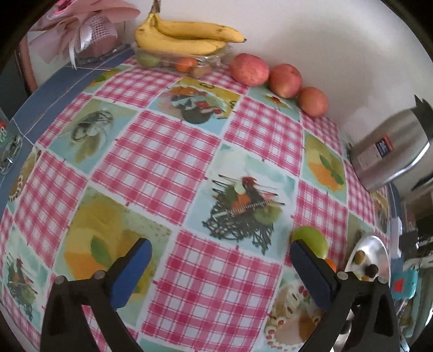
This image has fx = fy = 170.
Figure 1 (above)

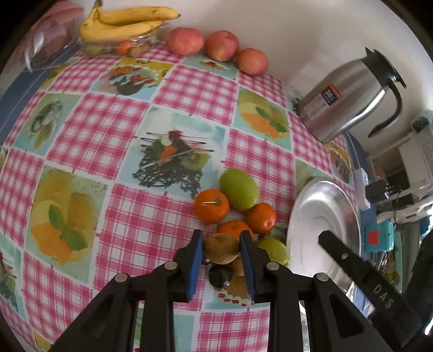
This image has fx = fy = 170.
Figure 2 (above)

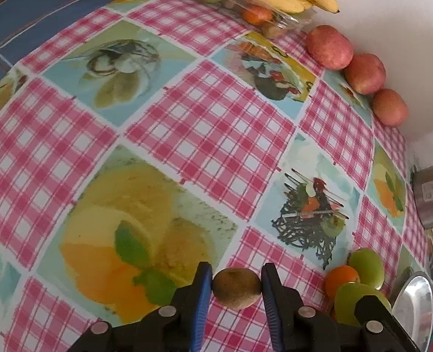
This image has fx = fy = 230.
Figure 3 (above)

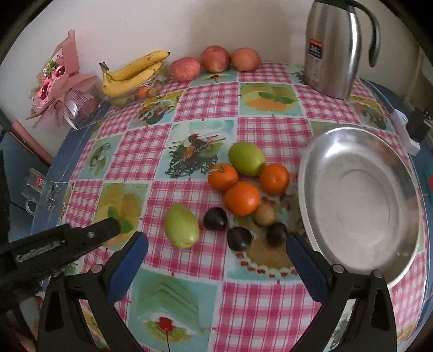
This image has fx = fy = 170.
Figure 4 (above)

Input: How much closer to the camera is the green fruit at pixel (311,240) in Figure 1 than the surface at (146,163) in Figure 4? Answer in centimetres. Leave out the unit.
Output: 11.1
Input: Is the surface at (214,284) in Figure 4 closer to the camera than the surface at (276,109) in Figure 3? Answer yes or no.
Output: Yes
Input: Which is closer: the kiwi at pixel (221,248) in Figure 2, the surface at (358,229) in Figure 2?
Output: kiwi at pixel (221,248) in Figure 2
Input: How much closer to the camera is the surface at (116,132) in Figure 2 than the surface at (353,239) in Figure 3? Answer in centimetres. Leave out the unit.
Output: 4.1
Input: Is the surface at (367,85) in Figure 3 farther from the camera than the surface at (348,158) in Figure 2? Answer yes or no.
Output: No
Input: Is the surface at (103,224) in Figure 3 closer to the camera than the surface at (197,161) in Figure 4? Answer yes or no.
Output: Yes
